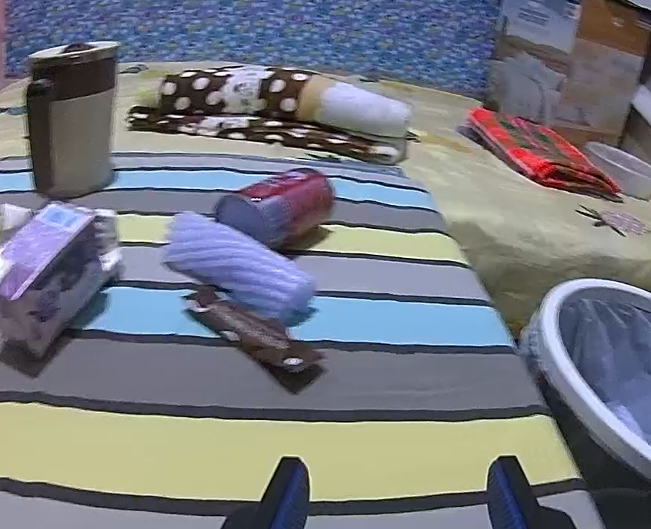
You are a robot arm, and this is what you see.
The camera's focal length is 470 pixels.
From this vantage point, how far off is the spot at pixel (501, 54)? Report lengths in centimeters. 134.0 centimeters.
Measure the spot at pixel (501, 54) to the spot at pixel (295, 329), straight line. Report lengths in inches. 55.3 inches.
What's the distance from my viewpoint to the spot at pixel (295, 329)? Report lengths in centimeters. 27.1 centimeters.
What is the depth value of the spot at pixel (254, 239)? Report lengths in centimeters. 31.1 centimeters.
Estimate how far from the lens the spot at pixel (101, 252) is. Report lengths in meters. 0.286 meters.
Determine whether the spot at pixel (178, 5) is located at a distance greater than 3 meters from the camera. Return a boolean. False
